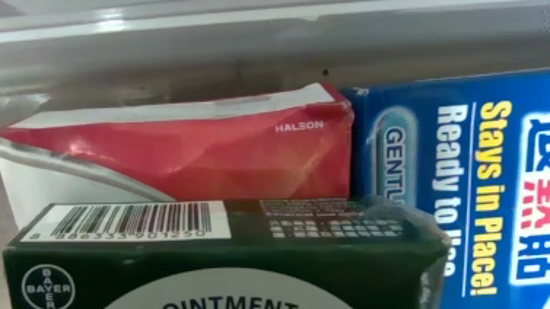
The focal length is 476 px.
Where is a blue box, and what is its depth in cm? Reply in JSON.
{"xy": [524, 235], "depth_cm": 9.7}
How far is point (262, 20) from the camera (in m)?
0.120
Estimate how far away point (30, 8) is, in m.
0.121
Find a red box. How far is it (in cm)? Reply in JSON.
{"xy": [175, 153], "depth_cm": 8.9}
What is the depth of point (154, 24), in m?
0.121
